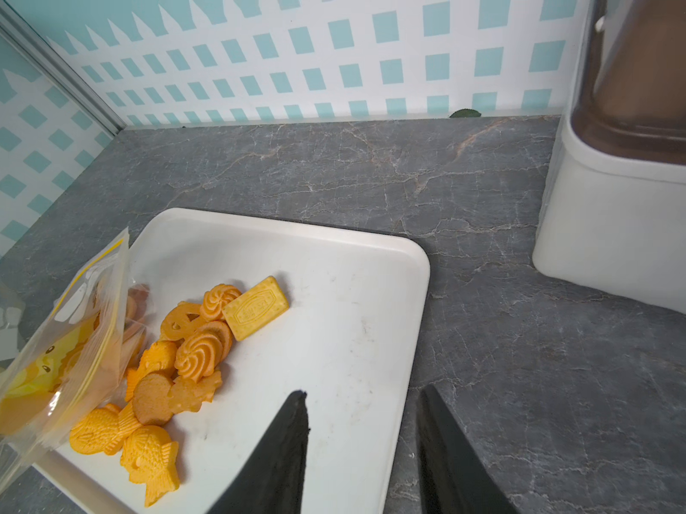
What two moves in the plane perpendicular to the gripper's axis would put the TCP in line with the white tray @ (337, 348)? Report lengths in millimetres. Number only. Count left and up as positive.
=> 20, -99
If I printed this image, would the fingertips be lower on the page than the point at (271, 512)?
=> no
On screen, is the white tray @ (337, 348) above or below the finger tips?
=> above
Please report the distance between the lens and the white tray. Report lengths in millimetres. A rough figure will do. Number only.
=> 253
